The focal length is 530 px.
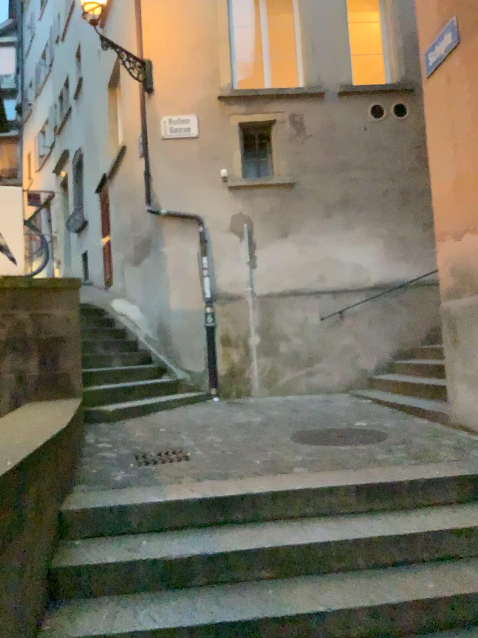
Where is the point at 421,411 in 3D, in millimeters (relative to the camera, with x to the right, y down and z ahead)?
(1611, 873, 4703)

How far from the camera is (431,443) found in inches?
139

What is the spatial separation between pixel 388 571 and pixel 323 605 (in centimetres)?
40

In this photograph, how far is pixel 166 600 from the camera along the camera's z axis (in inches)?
87.9

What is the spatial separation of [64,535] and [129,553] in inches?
13.3

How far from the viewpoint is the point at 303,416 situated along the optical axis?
16.3 ft

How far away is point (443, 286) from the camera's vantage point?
169 inches

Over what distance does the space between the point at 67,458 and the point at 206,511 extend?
767mm

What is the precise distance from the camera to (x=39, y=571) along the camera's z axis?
2127 mm

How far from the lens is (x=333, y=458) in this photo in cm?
328

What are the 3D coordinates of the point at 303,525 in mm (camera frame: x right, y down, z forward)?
(318, 1031, 2576)

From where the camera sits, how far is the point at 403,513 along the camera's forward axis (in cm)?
267

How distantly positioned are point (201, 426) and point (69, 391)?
4.06 ft

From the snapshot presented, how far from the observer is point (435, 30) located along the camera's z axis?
4.11 m

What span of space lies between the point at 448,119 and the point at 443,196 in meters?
0.57

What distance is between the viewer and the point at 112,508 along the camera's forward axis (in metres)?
2.70

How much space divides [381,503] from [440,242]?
90.9 inches

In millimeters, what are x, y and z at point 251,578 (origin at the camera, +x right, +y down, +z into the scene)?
(60, 1179, 2367)
